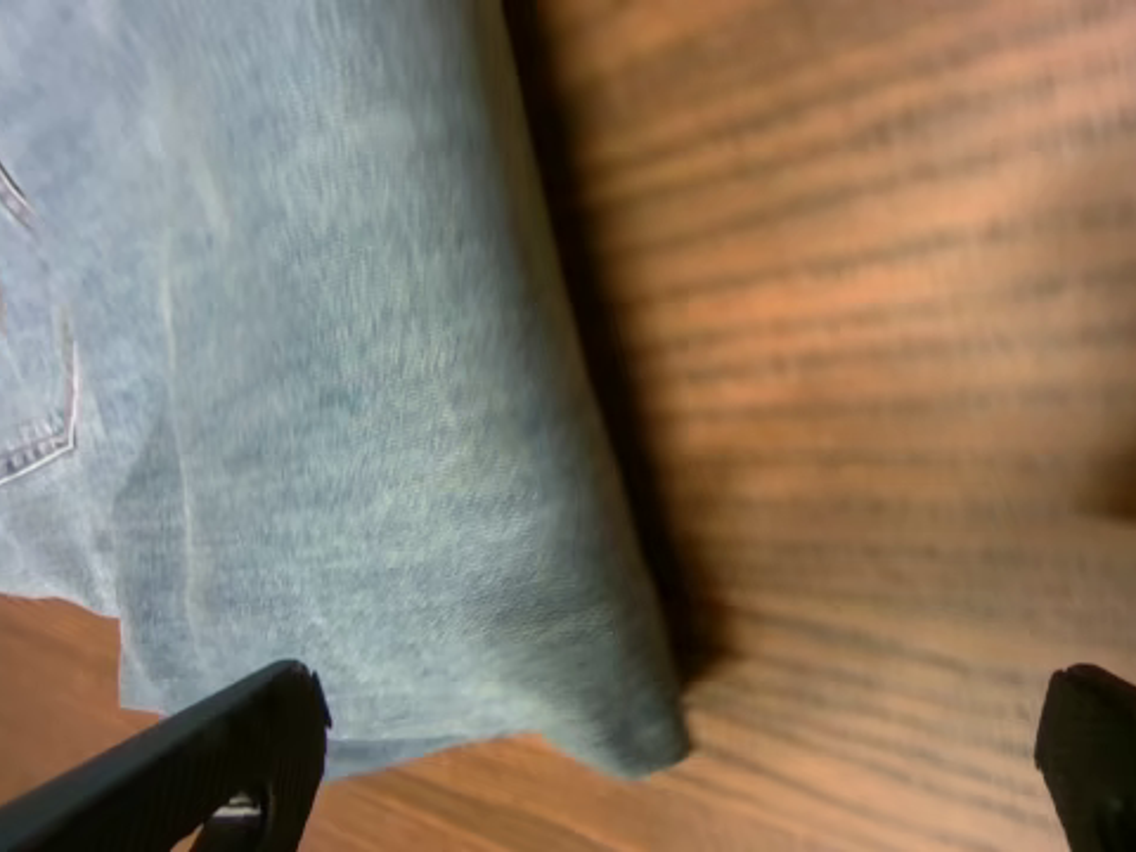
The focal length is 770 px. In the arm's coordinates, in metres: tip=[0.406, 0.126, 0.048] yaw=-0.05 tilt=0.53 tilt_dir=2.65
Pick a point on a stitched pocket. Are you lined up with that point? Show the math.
Stitched pocket: pixel (3, 351)
Spot straight below the gripper: (825, 551)
Gap right in the picture ≈ -0.282 m
Gap up in the picture ≈ 0.024 m
Picture right, in the arm's axes = (cos(yaw), sin(yaw)) = (cos(-0.05), sin(-0.05)) = (0.999, -0.050)
Picture up, in the arm's axes = (-sin(yaw), cos(yaw)) = (0.050, 0.999)
Move = gap right * picture right + gap up * picture up = -0.282 * (0.999, -0.050) + 0.024 * (0.050, 0.999) = (-0.281, 0.038) m
Goal = tip + move = (0.406, 0.126) + (-0.281, 0.038) = (0.125, 0.164) m
Length of the move = sqrt((-0.281)^2 + 0.038^2) = 0.284 m
Lined up (within 0.02 m)? 0.284 >= 0.02, so no
